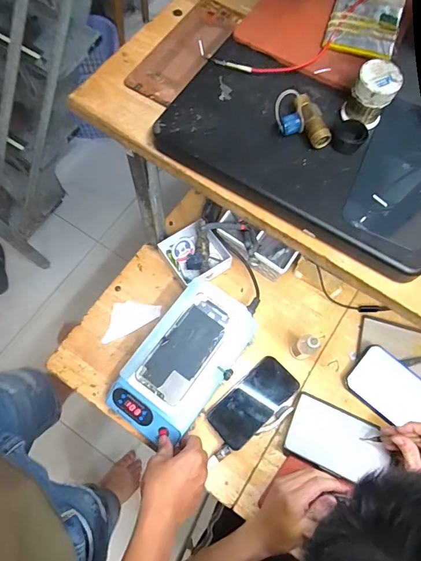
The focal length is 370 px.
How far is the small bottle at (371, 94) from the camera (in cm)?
31.2
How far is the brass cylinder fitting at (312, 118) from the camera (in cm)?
31.5
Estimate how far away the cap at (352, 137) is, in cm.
31.9
